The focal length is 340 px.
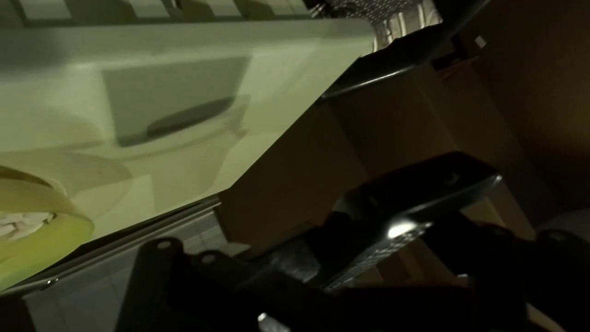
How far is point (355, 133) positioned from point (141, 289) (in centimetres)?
291.3

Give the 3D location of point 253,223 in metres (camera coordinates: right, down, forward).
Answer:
(-0.301, 0.383, 2.338)

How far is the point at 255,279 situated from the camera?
0.101 m

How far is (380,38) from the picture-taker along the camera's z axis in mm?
1608

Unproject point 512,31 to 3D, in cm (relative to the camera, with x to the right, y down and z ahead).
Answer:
(193.7, -123.0, 305.0)

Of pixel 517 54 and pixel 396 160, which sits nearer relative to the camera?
pixel 396 160

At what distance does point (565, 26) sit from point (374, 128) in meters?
1.691

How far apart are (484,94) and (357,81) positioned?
7.742 feet

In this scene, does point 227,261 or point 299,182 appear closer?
point 227,261

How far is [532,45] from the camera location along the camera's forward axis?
2.915 metres

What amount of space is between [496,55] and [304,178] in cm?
225.7

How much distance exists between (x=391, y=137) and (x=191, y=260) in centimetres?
262.6

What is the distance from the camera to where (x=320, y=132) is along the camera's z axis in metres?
2.822

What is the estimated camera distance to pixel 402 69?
1.731 m

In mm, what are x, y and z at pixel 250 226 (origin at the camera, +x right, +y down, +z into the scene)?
(-322, 400, 2325)

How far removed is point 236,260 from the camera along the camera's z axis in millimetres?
110

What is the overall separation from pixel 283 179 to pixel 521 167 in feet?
7.618

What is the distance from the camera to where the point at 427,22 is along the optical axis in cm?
165.3

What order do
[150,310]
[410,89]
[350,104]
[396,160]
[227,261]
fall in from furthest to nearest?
[350,104] > [396,160] > [410,89] > [227,261] > [150,310]

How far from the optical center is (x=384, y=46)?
1.668 metres

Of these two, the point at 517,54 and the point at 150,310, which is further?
the point at 517,54

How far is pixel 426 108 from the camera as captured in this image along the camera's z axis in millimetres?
2284

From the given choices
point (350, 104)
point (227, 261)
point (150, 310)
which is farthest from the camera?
point (350, 104)
